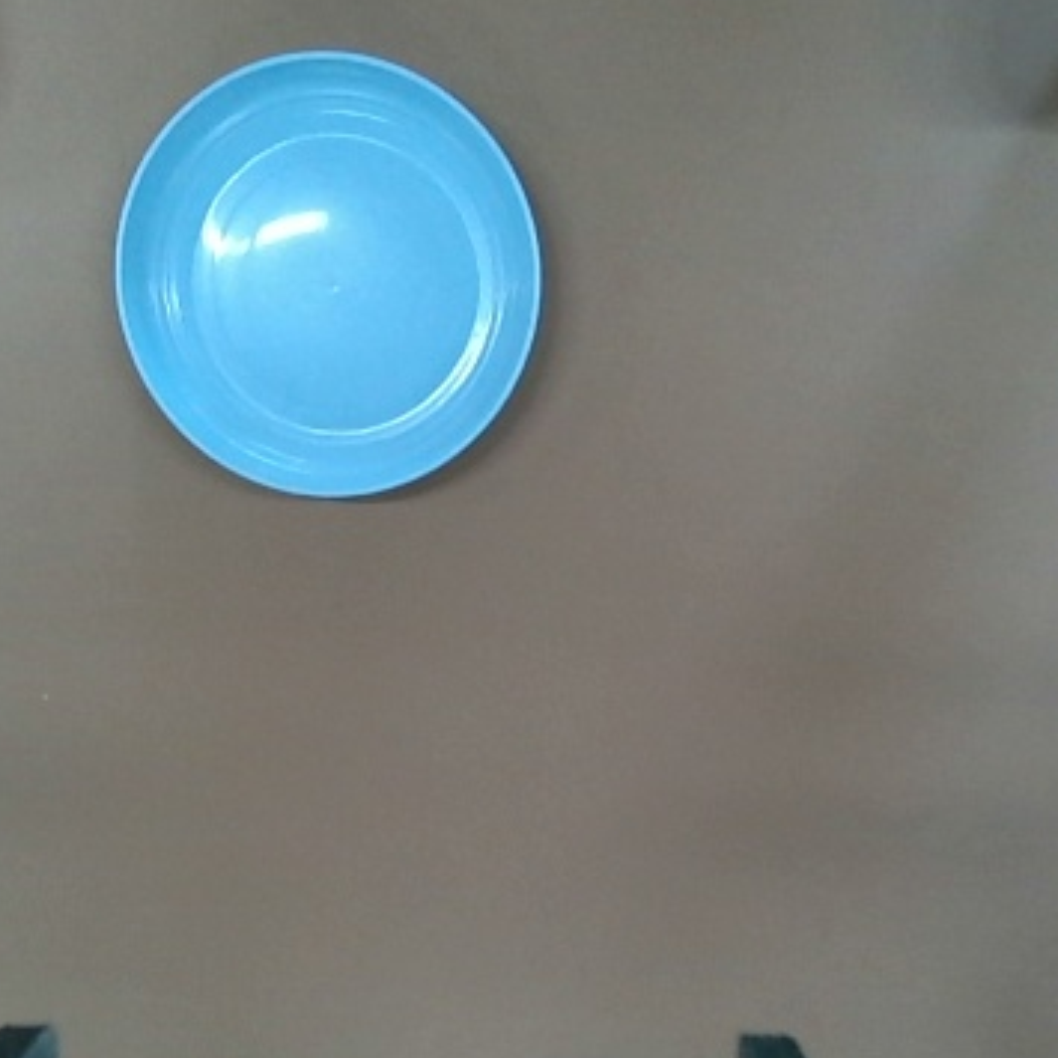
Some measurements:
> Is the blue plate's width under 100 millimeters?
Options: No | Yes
No
